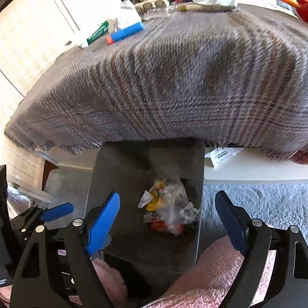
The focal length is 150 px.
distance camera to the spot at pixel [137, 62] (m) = 0.093
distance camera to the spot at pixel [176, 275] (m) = 0.288
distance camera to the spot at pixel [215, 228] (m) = 0.330
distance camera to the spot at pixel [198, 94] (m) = 0.111
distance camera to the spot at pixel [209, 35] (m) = 0.069
